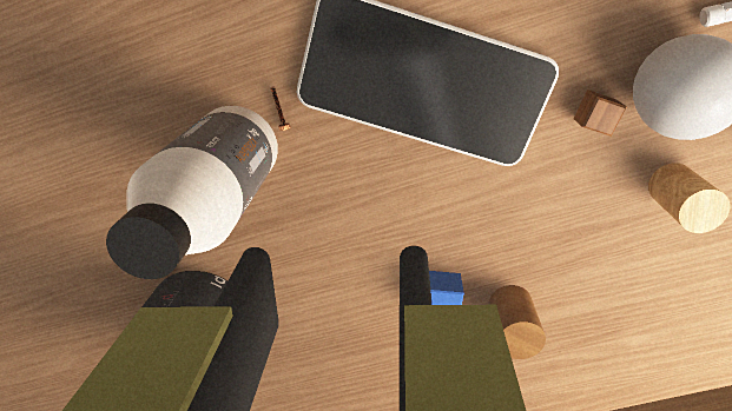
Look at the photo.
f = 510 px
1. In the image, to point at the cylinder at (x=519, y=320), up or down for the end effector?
down
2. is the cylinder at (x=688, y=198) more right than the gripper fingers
yes
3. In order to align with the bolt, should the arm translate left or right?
left
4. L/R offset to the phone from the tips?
right 2.8 cm
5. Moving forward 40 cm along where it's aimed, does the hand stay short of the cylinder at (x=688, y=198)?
no
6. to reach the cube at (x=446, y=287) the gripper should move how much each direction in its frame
right 4.6 cm, down 13.2 cm and forward 19.1 cm
